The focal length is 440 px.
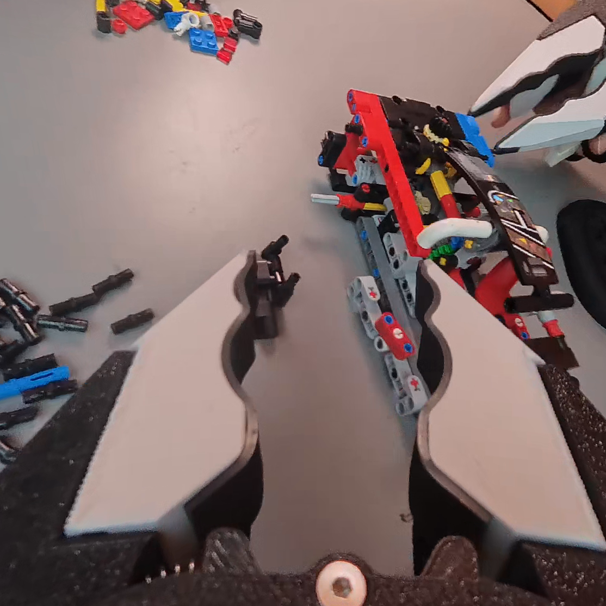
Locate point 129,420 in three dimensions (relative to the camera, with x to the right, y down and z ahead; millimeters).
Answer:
(-30, 21, 80)

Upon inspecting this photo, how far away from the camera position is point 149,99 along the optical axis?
0.24 meters

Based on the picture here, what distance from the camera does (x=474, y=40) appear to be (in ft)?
1.45

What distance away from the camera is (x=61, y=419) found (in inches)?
3.20

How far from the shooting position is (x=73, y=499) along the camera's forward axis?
0.222ft

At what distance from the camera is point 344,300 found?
228mm

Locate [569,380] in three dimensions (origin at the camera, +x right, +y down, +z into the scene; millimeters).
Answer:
(54, 16, 83)

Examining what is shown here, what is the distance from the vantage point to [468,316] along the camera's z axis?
0.338ft

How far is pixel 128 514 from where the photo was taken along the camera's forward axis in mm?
65

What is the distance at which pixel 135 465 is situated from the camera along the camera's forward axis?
0.07 metres

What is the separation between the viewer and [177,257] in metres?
0.20

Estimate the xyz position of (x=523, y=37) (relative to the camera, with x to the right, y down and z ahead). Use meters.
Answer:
(0.264, -0.312, 0.500)
